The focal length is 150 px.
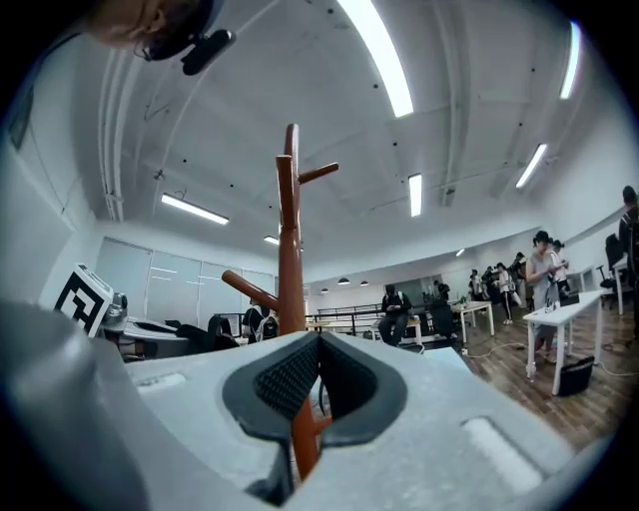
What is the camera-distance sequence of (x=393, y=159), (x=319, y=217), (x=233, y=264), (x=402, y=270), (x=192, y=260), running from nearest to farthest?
1. (x=393, y=159)
2. (x=192, y=260)
3. (x=233, y=264)
4. (x=319, y=217)
5. (x=402, y=270)

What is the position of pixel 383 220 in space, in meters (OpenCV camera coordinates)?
(1.718, -1.033, 3.962)

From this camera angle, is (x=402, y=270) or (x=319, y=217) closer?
(x=319, y=217)

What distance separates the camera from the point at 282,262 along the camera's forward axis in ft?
0.61

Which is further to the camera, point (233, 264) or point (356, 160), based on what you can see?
point (233, 264)

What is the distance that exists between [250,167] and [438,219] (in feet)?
14.47

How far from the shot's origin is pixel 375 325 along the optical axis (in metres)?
2.92

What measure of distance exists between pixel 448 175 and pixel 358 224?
2.60 metres

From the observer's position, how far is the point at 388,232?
3.85 m

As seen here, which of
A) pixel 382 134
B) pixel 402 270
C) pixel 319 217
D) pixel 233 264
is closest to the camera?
pixel 382 134

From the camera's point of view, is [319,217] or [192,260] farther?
[319,217]

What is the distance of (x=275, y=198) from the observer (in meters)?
3.14

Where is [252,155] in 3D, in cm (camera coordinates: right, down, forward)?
(-116.4, -169.0, 208.0)

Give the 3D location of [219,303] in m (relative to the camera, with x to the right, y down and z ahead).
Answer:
(-2.302, 1.048, 2.891)

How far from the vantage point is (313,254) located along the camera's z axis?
5004mm

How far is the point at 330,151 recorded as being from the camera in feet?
7.13

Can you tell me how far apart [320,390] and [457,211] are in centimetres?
458.7

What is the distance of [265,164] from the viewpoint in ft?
7.52

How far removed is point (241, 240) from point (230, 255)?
573 millimetres

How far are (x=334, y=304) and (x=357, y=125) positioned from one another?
573.2cm

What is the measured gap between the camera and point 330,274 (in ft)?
14.96

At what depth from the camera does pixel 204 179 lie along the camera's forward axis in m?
2.27

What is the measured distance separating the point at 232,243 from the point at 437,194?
5.28 m
